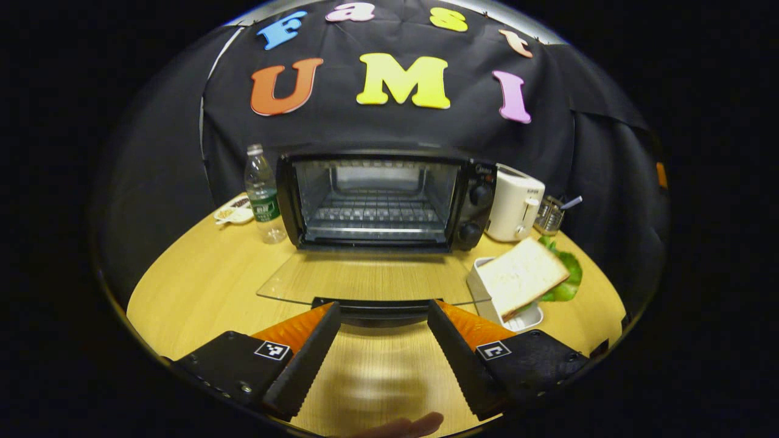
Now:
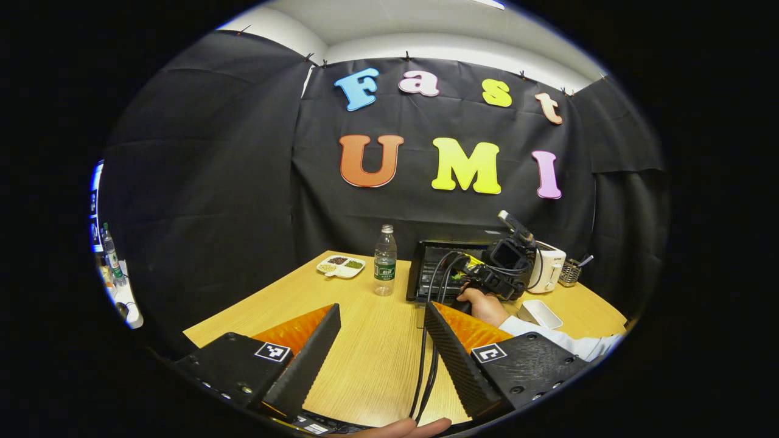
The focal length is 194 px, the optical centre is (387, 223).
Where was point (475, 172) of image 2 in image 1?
[414, 85]
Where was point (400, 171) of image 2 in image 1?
[318, 90]
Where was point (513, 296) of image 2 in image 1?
[461, 244]
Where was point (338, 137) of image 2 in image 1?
[251, 74]
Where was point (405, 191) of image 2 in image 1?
[323, 110]
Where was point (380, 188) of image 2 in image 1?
[294, 113]
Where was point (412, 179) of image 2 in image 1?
[332, 96]
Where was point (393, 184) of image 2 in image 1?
[309, 105]
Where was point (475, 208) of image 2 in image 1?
[415, 125]
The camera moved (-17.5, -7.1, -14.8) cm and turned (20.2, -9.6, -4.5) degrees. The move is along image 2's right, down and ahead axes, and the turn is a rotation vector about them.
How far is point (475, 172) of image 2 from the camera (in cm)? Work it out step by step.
Same point in image 1: (414, 85)
Lens distortion: too large to triangulate
Depth ~ 80.7 cm
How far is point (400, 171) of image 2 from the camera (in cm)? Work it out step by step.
Same point in image 1: (318, 90)
Lens distortion: too large to triangulate
Depth ~ 84.7 cm
